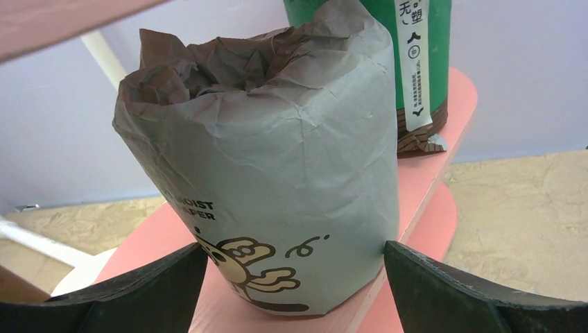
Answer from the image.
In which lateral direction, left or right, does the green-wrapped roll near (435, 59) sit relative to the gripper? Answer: It's right for the green-wrapped roll near (435, 59).
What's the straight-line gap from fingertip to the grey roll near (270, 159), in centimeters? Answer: The fingertips are 7.2 cm from the grey roll near (270, 159).
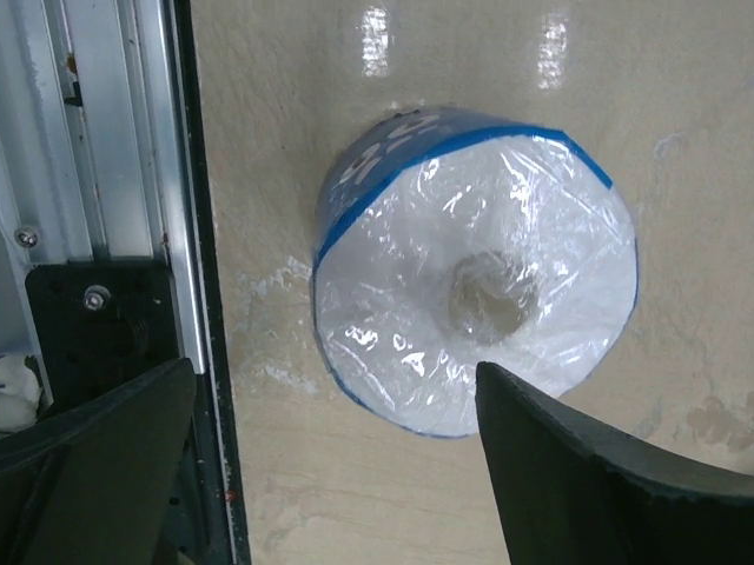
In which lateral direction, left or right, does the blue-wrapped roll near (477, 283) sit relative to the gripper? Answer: It's right for the blue-wrapped roll near (477, 283).
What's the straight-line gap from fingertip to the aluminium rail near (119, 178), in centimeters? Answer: The fingertips are 16.2 cm from the aluminium rail near (119, 178).
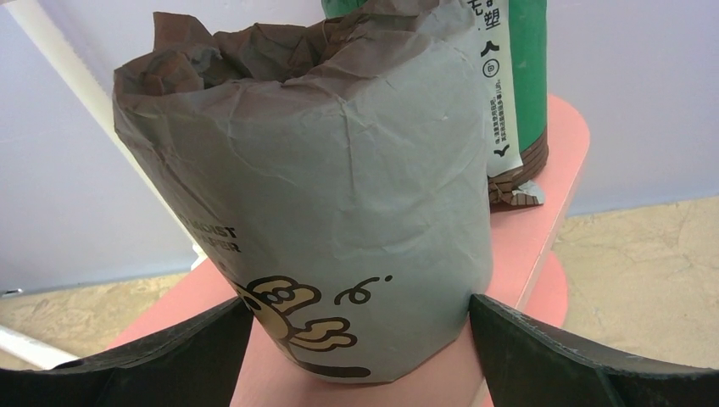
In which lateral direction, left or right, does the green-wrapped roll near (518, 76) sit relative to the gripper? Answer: It's right for the green-wrapped roll near (518, 76).
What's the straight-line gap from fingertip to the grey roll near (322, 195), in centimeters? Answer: The fingertips are 7.3 cm from the grey roll near (322, 195).
